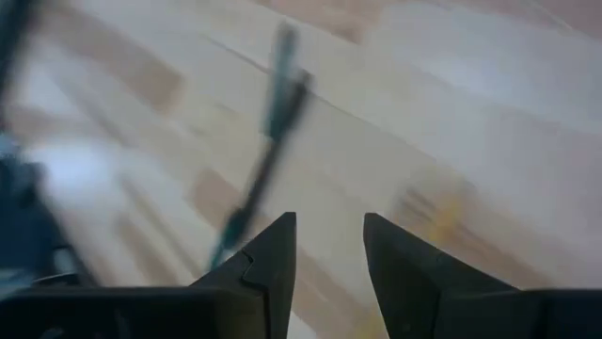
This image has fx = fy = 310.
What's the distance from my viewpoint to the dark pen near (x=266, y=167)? approximately 23.5 centimeters
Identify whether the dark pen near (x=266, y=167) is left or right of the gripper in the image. left
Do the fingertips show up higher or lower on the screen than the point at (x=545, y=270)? higher
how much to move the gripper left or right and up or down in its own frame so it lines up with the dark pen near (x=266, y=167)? left 3.8 centimeters, down 2.3 centimeters
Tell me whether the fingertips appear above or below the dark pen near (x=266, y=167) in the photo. below
